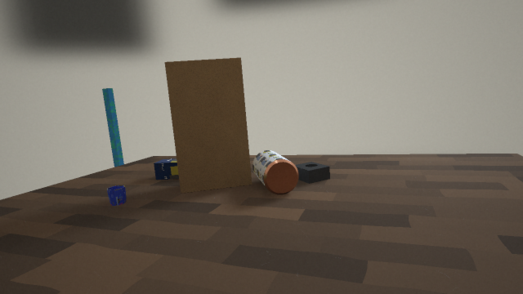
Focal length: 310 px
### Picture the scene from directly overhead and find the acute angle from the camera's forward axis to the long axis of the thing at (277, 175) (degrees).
11

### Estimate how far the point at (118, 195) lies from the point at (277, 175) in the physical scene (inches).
12

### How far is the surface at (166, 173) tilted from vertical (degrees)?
0

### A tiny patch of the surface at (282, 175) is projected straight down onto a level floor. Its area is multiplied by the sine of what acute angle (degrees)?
0

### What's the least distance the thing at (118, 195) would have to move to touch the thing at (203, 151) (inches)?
4

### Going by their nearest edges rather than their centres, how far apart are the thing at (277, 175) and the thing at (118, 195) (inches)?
10

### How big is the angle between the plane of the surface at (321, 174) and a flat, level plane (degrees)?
90

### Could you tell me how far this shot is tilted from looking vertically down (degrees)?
81

